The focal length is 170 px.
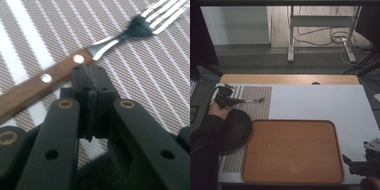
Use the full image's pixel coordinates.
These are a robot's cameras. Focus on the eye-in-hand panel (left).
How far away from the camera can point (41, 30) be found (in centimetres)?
13.6

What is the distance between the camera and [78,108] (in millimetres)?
76

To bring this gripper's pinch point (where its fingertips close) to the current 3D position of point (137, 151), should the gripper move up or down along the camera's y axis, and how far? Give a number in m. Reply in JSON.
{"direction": "down", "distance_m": 0.024}

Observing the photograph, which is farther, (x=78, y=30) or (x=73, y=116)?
(x=78, y=30)

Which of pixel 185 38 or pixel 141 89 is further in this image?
pixel 185 38

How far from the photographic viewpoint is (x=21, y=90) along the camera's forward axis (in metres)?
0.11

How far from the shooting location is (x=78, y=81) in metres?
0.09

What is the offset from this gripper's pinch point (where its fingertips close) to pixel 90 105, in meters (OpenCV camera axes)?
(0.005, 0.010, -0.020)

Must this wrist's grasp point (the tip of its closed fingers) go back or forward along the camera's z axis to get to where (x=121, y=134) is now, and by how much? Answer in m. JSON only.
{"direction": "back", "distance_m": 0.034}

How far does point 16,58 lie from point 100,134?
87 millimetres

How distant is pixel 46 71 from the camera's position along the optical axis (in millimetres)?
117

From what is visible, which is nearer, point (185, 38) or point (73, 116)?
point (73, 116)

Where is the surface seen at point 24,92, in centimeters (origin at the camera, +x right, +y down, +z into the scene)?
(-4.7, -0.2, 11.1)

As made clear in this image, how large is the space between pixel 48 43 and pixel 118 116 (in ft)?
0.30

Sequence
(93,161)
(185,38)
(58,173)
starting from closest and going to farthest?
1. (58,173)
2. (93,161)
3. (185,38)

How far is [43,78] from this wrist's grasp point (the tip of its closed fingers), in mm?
29

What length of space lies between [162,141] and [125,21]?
4.81 inches

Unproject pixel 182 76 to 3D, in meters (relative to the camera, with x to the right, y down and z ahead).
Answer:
(0.071, -0.015, 0.149)

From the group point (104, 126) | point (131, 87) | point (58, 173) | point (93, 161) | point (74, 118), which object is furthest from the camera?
point (131, 87)

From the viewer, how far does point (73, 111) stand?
74mm

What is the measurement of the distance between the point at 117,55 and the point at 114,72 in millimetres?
16

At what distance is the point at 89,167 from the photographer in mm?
106

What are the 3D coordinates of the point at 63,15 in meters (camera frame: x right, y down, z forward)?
(-0.027, -0.068, 0.144)

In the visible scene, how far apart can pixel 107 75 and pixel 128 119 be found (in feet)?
0.12

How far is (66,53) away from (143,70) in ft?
0.21

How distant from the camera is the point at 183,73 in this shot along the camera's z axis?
15.0 centimetres

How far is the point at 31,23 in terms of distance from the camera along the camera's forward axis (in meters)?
0.14
